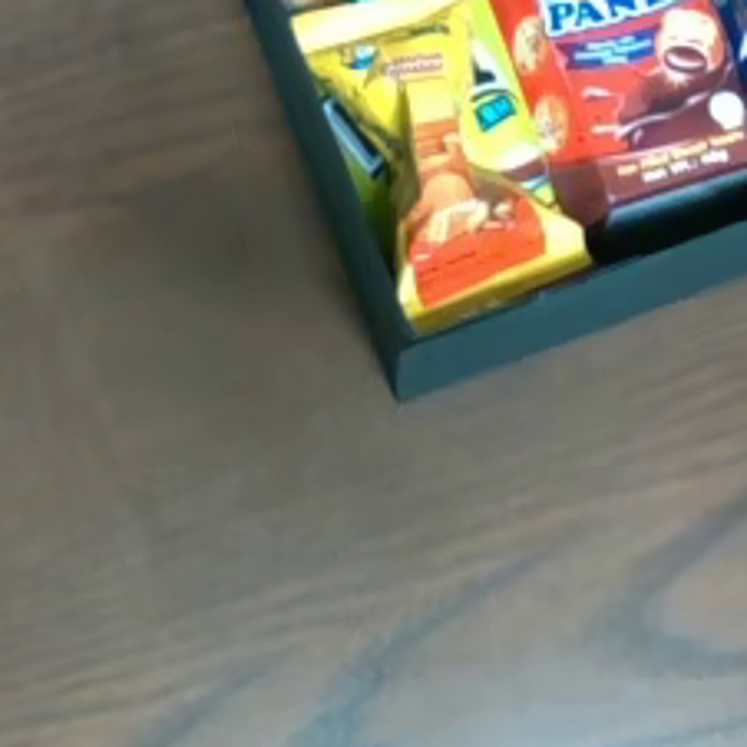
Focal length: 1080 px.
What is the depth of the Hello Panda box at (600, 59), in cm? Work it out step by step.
Actual size ≈ 7.0 cm
Opposite edges: (525, 87), (717, 16)
Apparent size = sqrt((717 - 525)^2 + (87 - 16)^2) = 205 px
Distance from the camera = focal length * actual size / apparent size = 1080 * 7.0 / 205 = 36.9 cm
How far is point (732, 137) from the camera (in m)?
0.366
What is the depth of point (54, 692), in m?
0.392
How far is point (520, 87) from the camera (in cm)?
38.4
